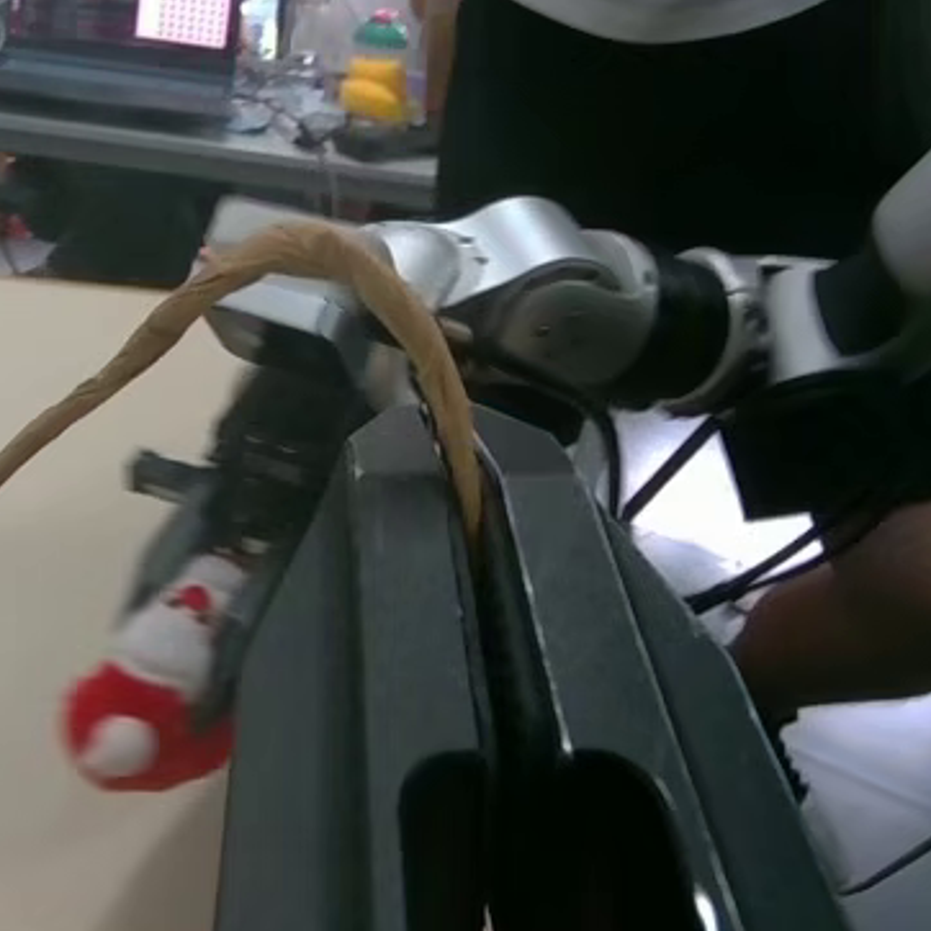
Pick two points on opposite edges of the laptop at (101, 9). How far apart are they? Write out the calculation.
Physical size ≈ 27.2 cm
Edges: (12, 0), (237, 25)
Apparent size = √((237 − 12)² + (25 − 0)²) = 226 px
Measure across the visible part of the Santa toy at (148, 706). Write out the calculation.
Physical size ≈ 4.7 cm
Edges: (141, 789), (159, 591)
Apparent size = √((159 − 141)² + (789 − 591)²) = 199 px
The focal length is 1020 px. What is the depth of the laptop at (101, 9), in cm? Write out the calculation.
Distance = focal length × physical size ÷ apparent size = 1020 × 27.2 ÷ 226 = 122.8 cm
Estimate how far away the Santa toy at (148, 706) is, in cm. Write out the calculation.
Distance = focal length × physical size ÷ apparent size = 1020 × 4.7 ÷ 199 = 24.1 cm
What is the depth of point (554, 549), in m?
0.070
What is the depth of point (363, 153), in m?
1.198
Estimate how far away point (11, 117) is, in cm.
113.3
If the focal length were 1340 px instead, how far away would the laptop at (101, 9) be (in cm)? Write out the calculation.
Distance = focal length × physical size ÷ apparent size = 1340 × 27.2 ÷ 226 = 161.3 cm
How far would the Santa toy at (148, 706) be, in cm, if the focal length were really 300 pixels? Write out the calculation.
Distance = focal length × physical size ÷ apparent size = 300 × 4.7 ÷ 199 = 7.1 cm
